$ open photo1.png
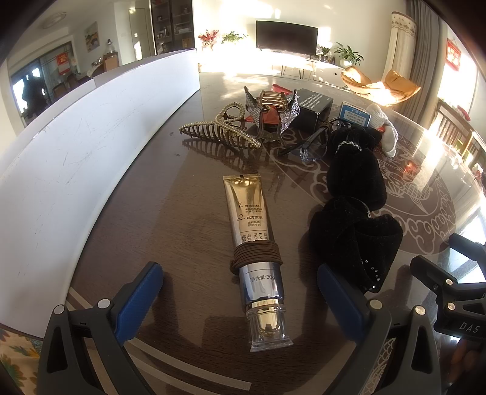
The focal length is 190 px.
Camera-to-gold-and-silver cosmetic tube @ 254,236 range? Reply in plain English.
It's roughly 0.116 meters from the lens.
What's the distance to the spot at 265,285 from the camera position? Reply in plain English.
Close to 0.094 meters.
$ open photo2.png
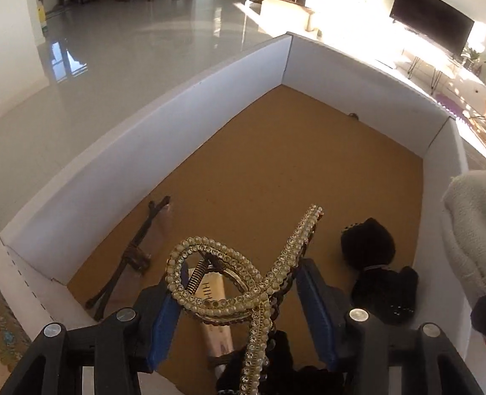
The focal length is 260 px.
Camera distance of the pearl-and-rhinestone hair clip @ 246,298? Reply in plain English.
Close to 0.094 meters.
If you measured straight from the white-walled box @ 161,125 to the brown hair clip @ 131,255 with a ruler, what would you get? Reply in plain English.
About 0.121 meters apart.
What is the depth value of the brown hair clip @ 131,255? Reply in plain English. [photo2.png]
0.205 meters or so.
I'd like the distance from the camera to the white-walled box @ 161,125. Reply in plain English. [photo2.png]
Around 0.230 meters.
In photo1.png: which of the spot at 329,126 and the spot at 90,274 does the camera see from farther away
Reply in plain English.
That would be the spot at 329,126.
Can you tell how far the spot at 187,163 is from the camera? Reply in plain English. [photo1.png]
That's 0.192 meters.
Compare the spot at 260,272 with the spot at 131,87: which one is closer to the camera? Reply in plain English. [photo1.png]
The spot at 260,272 is closer to the camera.
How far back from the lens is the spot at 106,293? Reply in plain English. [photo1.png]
Close to 0.107 meters.
